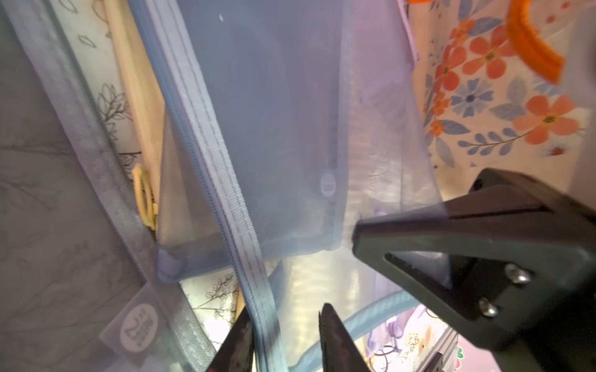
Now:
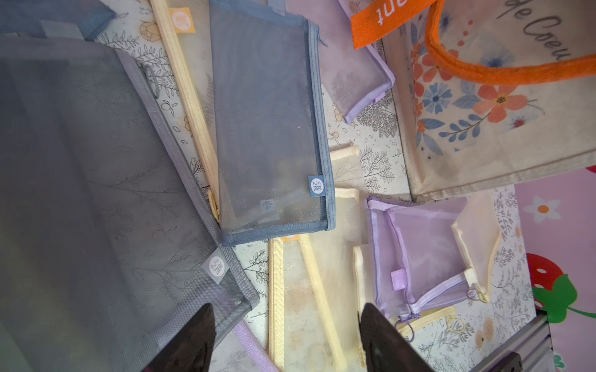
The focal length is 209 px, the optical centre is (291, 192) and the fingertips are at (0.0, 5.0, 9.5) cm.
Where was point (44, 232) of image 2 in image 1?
out of view
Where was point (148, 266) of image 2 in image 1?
out of view
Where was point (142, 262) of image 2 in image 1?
out of view
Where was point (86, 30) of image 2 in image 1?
out of view
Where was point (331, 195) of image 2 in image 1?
[343, 197]
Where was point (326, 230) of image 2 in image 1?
[328, 249]
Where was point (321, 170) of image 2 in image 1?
[334, 165]
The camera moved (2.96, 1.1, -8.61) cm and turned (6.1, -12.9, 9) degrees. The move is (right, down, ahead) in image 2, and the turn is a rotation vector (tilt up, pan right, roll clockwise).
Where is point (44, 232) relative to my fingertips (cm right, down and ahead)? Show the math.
In image 1: out of view, so can't triangulate
Depth ~ 14.2 cm
Right of the camera ~ -16.9 cm
Down from the camera ~ 2.5 cm
Offset = (right, down, depth) - fingertips = (-16.9, 2.5, 14.2) - (0.0, 5.0, 9.5) = (-16.9, -2.5, 4.7) cm
Between the fingers? no
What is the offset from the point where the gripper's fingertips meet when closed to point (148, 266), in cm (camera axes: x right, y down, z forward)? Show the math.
In image 1: out of view, so can't triangulate
Depth ~ 16.5 cm
Right of the camera ~ -11.3 cm
Down from the camera ~ 5.4 cm
Offset = (right, down, depth) - fingertips = (-11.3, 5.4, 16.5) - (0.0, 5.0, 9.5) = (-11.3, 0.4, 7.0) cm
Between the fingers? no
